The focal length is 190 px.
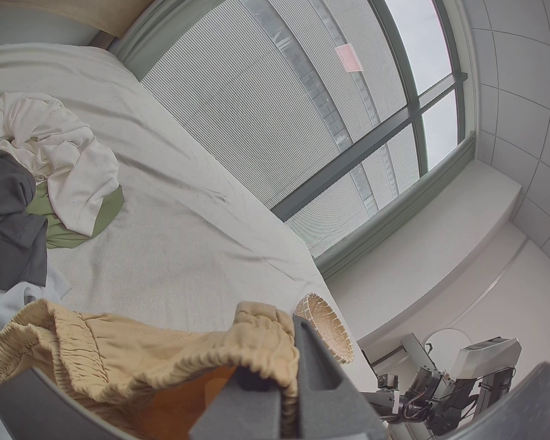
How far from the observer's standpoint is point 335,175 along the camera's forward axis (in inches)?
55.55

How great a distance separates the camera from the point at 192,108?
95.5 centimetres

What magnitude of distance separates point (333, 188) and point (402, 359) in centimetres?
209.4

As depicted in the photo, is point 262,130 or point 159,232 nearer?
point 159,232

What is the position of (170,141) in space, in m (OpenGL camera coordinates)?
(-0.410, 0.306, -0.640)

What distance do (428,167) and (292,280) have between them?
206.8 centimetres

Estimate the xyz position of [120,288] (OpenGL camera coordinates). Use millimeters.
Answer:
(-219, -95, -209)

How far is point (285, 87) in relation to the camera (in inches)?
41.28

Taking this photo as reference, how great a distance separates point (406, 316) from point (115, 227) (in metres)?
2.535

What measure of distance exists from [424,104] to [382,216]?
116.4cm

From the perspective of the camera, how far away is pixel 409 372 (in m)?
1.403

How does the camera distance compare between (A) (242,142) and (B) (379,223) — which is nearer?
(A) (242,142)

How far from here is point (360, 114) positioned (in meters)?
1.274

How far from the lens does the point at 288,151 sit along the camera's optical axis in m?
1.326

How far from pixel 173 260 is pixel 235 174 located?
1046mm

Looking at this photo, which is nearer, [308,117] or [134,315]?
[134,315]

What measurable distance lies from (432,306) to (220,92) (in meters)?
3.009

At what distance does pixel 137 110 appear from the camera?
51.7 cm

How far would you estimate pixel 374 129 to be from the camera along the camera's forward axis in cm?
138.2

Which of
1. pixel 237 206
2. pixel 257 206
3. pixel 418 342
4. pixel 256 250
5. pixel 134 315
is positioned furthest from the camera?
pixel 418 342

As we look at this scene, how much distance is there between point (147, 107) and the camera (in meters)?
0.606

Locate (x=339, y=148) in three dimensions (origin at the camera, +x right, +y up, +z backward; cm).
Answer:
(52.8, 59.3, -142.0)

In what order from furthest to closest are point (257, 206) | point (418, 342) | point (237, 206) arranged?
point (418, 342) > point (257, 206) > point (237, 206)
